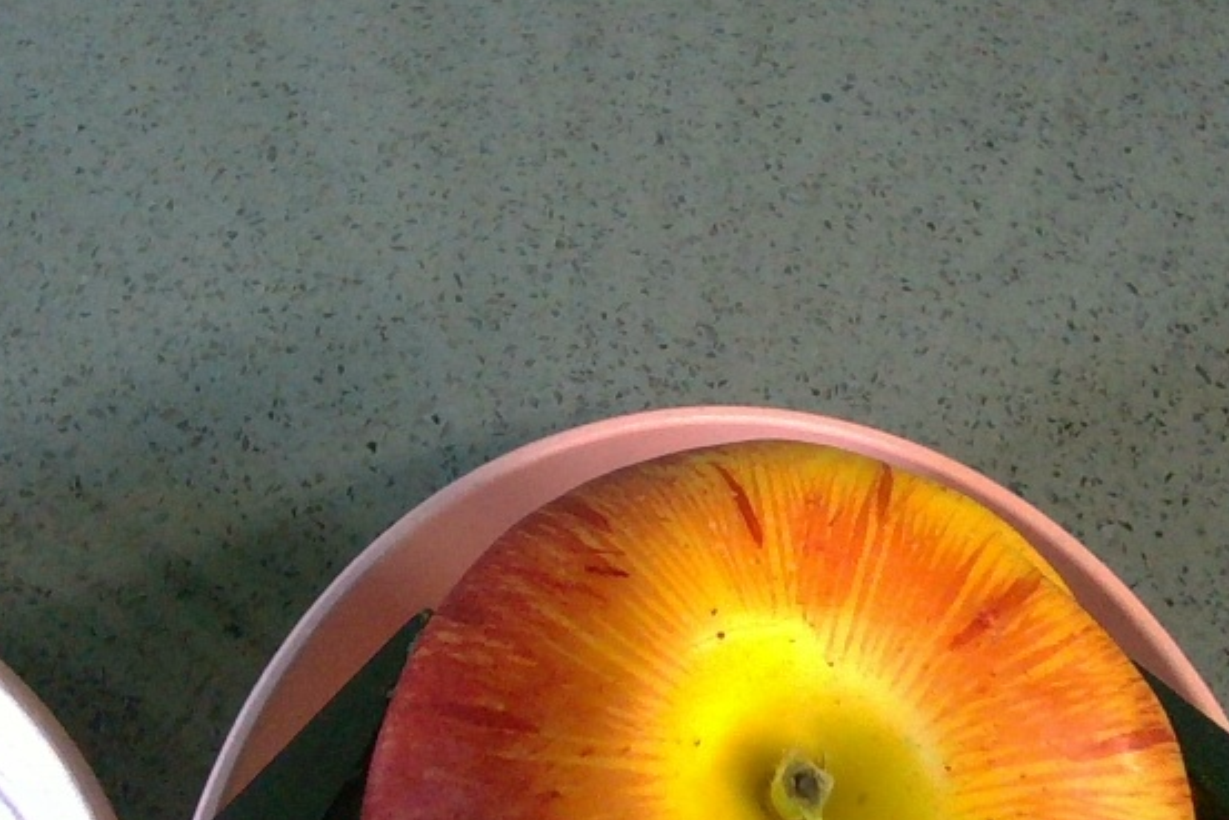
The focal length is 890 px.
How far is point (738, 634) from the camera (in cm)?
7.0
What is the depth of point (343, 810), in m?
0.068
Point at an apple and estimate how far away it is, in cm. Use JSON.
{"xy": [765, 701], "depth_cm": 6.9}
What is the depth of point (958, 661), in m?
0.069
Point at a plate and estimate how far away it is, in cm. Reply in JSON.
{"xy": [414, 563], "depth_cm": 12.2}
